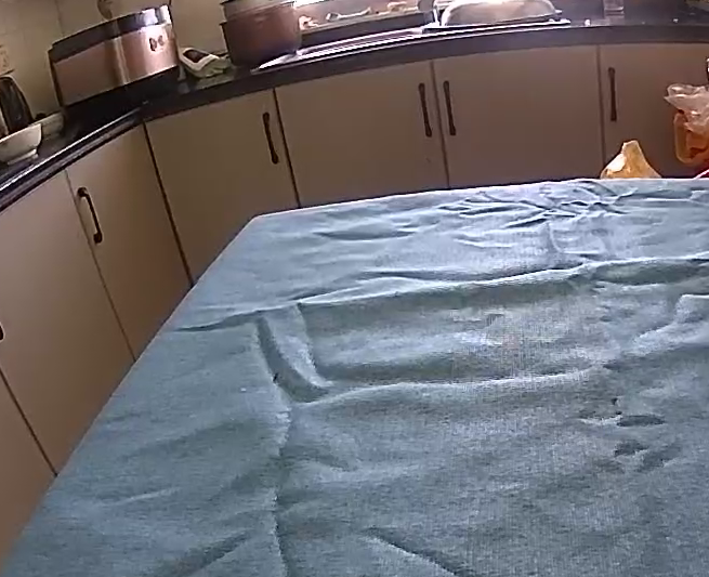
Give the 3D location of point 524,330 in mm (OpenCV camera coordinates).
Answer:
(98, 24, 378)

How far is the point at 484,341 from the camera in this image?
37.4 cm

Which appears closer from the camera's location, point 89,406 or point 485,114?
point 89,406

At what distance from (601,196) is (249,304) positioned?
0.31 meters

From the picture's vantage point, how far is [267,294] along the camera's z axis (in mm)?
493

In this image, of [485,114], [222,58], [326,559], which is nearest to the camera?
[326,559]

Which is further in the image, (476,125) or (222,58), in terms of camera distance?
(222,58)

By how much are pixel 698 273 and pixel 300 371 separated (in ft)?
0.87

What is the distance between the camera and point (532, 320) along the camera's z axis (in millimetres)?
387

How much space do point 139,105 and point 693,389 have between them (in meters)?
1.60

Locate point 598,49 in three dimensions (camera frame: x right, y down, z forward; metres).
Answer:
(0.507, -0.557, 1.358)

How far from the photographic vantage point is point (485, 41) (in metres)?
1.41

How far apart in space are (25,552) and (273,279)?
283mm

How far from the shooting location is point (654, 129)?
1395mm

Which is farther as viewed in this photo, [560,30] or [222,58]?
[222,58]

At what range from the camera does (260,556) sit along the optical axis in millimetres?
262

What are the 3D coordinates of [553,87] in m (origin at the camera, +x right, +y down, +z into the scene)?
(0.423, -0.469, 1.414)

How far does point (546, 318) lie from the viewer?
38.7cm

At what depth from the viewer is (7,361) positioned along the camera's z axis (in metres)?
1.07

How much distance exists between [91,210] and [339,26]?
97.7 cm

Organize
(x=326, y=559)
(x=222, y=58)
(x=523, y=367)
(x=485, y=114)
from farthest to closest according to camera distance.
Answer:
(x=222, y=58) > (x=485, y=114) > (x=523, y=367) > (x=326, y=559)

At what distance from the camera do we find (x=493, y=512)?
25.6 cm

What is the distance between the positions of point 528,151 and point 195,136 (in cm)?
80.4
